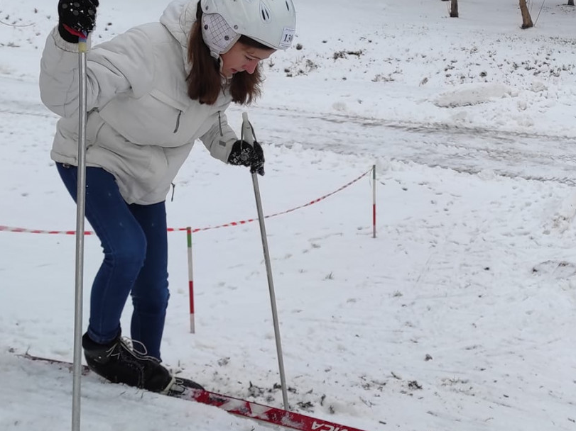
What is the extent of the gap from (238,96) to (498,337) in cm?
366

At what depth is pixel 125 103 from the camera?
9.74 ft

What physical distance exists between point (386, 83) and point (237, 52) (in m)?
14.9

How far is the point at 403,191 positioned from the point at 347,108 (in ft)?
15.0

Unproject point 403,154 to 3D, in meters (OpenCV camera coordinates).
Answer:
(1.74, -0.92, 10.48)

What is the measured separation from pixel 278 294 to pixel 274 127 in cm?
588

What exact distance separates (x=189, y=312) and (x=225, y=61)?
3.23m

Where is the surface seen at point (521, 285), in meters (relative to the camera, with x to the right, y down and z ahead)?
(2.29, 0.69, 6.71)

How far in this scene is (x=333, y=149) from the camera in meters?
10.8

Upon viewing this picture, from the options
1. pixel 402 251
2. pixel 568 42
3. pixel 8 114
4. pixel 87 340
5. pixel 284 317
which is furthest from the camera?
pixel 568 42

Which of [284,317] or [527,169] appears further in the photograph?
[527,169]

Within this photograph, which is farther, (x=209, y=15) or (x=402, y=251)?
(x=402, y=251)

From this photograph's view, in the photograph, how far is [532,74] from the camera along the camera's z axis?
1887 centimetres

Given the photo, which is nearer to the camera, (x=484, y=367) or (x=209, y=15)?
(x=209, y=15)

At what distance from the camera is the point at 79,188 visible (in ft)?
8.64

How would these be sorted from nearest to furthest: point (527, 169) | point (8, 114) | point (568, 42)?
1. point (527, 169)
2. point (8, 114)
3. point (568, 42)

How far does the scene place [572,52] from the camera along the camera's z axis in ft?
65.7

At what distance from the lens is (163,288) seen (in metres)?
3.68

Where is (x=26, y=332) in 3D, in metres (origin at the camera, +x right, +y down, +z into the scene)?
(-1.79, 0.81, 5.17)

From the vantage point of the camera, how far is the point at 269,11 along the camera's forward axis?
2872 millimetres

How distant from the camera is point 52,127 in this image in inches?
459

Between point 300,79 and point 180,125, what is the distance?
14.4m

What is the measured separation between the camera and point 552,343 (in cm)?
571
